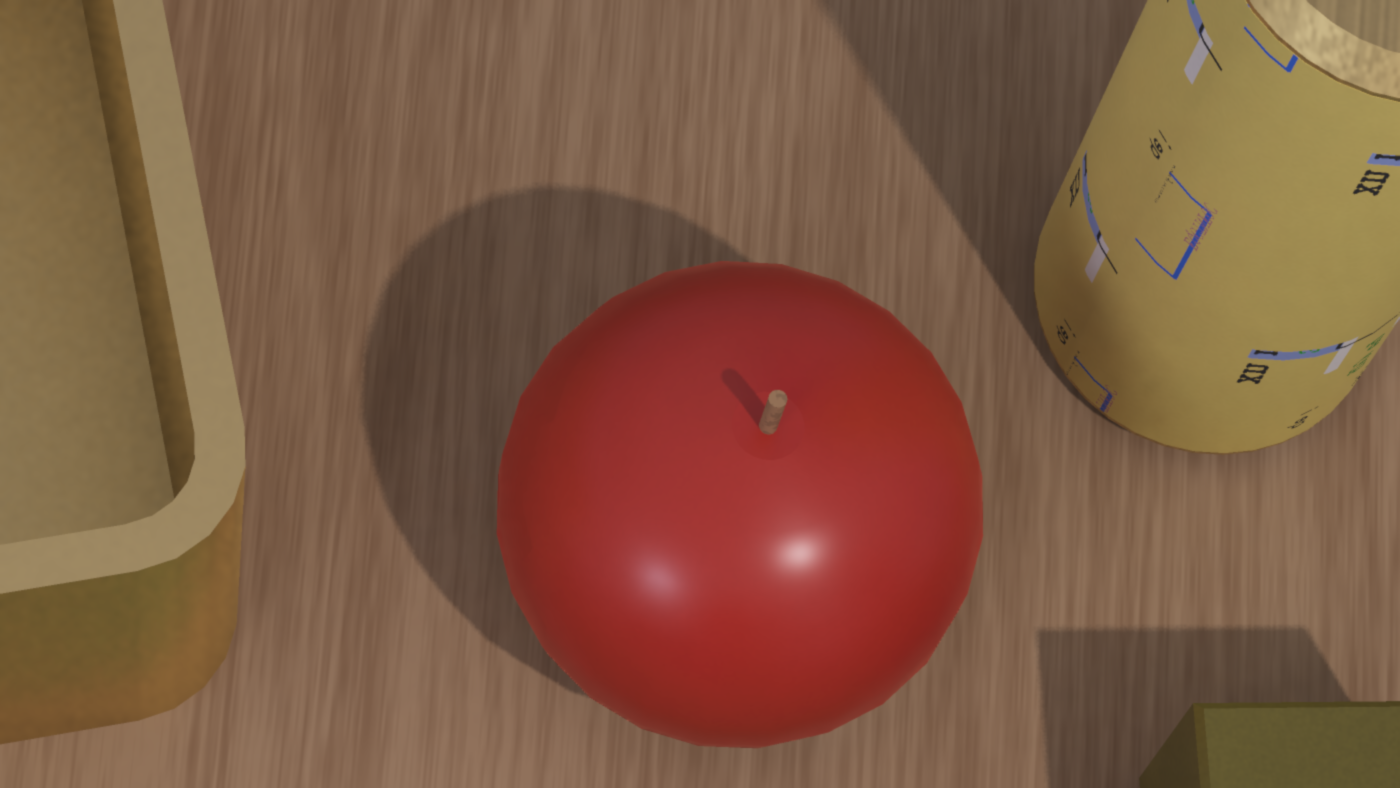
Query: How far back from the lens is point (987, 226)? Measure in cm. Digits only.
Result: 69.1
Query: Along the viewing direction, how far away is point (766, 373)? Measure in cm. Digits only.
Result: 61.0
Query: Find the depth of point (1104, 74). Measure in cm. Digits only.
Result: 70.3
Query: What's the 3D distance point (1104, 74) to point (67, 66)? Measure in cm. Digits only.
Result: 16.0
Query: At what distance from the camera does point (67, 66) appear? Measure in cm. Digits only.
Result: 68.0
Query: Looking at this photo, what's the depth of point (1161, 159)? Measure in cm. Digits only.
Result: 61.0
